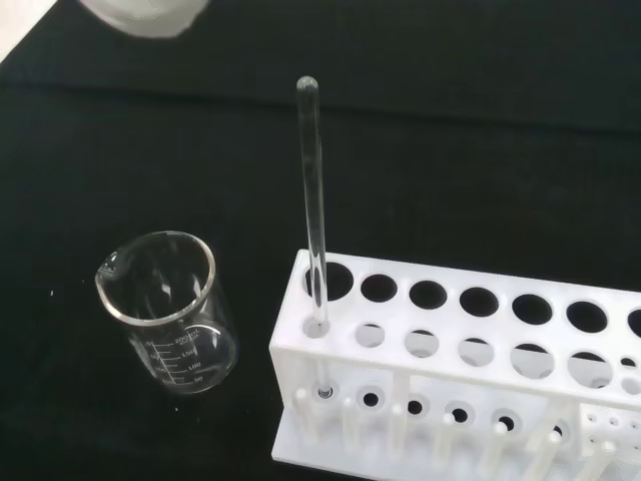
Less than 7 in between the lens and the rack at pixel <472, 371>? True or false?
False

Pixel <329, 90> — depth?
24.1 in

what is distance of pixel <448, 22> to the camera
26.6 in

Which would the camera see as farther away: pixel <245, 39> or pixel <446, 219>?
Pixel <245, 39>

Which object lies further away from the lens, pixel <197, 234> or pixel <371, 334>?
Pixel <197, 234>

